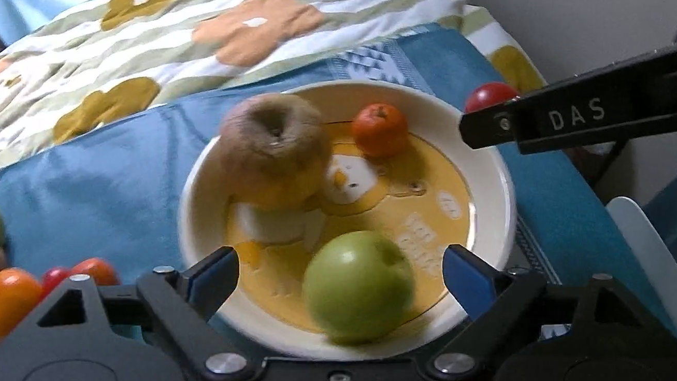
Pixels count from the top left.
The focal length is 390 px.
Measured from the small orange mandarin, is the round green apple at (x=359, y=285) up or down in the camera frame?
Down
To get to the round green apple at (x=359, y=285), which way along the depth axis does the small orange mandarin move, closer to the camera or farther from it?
Closer
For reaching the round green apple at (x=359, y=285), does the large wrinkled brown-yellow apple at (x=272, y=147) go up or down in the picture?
Down
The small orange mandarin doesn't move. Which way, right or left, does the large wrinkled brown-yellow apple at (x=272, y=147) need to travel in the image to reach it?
Right
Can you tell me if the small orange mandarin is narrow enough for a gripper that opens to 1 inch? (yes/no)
No
